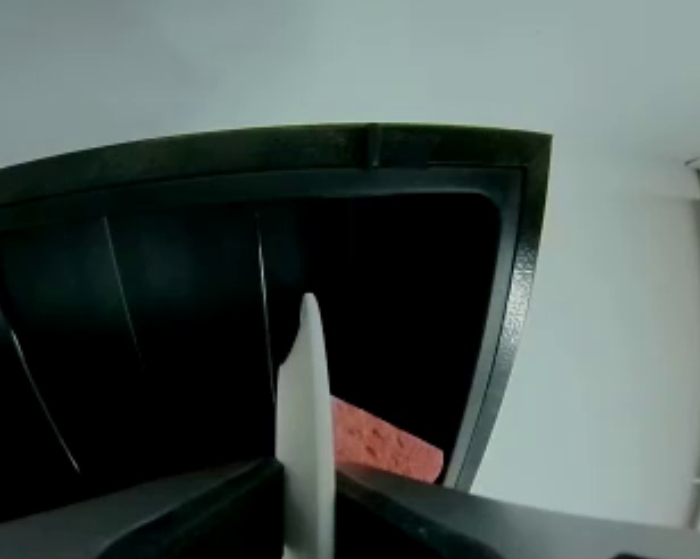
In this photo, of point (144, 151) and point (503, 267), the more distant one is point (503, 267).
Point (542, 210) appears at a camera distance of 19.8 centimetres.
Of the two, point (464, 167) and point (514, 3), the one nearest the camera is point (464, 167).
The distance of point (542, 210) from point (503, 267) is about 4.1 centimetres.
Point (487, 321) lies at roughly 22.2 centimetres from the camera.
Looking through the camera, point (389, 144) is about 16.4 centimetres away.
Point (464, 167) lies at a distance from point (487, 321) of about 10.1 centimetres.
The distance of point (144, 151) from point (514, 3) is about 63.3 centimetres.
